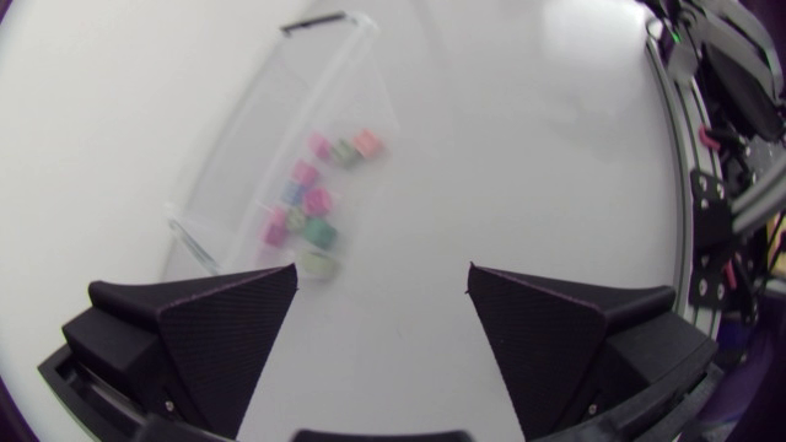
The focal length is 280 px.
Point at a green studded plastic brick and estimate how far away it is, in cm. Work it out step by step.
Pixel: (321, 232)
Edge pixels: (306, 226), (334, 239)
Apparent size = √((334 − 306)² + (239 − 226)²) = 31 px
True size ≈ 3.9 cm
Distance from the camera = focal length × true size ÷ apparent size = 280 × 3.9 ÷ 31 = 35.2 cm
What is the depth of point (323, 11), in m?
0.664
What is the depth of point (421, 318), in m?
0.281
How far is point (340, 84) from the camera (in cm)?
21.7
